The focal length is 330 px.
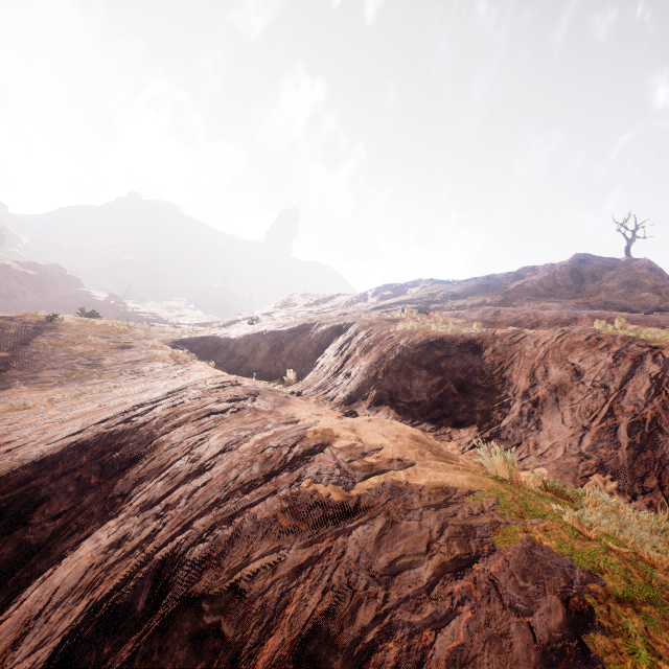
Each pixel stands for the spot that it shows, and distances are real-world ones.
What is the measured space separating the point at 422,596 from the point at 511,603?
467mm

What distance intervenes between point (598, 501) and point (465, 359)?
5.42 meters

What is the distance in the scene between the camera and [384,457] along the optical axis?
304 centimetres

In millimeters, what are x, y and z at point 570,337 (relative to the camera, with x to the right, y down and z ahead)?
(5004, 55, 7102)

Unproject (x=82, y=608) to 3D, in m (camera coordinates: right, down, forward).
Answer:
(-1.87, 2.03, 2.47)

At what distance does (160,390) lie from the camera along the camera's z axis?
22.2 feet

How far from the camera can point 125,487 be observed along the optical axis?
12.3 ft

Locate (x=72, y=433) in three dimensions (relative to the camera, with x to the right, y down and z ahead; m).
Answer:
(-3.97, 1.50, 5.07)

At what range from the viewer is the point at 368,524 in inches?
91.5

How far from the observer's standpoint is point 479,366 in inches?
305

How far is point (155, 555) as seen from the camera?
255 centimetres

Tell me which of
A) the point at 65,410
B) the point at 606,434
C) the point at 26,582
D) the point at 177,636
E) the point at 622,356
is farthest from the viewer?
the point at 65,410

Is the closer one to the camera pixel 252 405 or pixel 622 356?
pixel 252 405

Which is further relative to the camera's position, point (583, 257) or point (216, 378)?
point (583, 257)

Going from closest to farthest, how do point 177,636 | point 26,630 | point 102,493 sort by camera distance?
point 177,636
point 26,630
point 102,493

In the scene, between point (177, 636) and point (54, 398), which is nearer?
point (177, 636)

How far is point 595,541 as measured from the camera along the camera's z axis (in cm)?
223

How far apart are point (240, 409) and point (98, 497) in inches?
72.3

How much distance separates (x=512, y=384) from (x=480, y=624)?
5.83 m

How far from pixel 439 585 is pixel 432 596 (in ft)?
0.24

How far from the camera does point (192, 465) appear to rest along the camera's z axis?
347cm

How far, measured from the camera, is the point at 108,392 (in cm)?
897

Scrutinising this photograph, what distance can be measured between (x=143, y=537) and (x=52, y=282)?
7808cm
